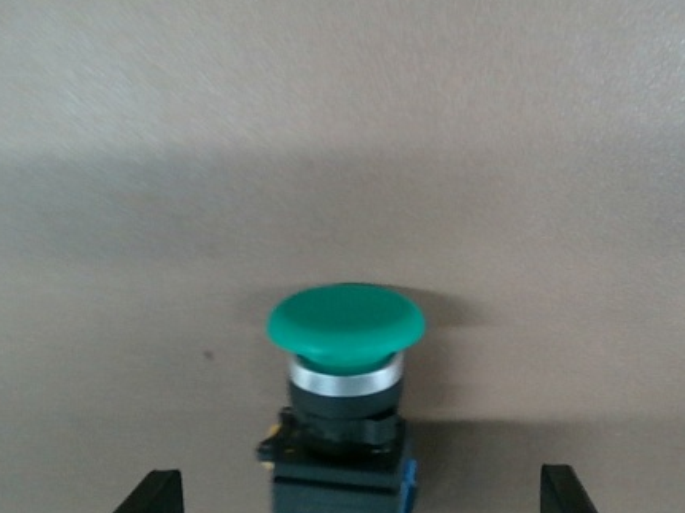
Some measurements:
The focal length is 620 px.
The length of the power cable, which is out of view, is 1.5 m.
Input: What is the Euclidean distance between point (550,343) and point (387,159)?
Output: 6.6 centimeters
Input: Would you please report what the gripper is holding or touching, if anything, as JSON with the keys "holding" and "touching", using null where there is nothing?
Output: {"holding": null, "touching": null}
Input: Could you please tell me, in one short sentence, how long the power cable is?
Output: The power cable is 1.5 m long.
Input: Camera-to-point (0,340) range?
Output: 19.5 centimeters
Input: What's the z-distance of the button at pixel (344,453) from the camera?
Output: 15.4 centimeters
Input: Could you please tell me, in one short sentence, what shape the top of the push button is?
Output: The top of the button is a rounded, mushroom-like dome.
Input: Give me the depth of point (420,88).
Output: 15.5 centimeters
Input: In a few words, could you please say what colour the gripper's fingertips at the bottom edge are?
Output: Black
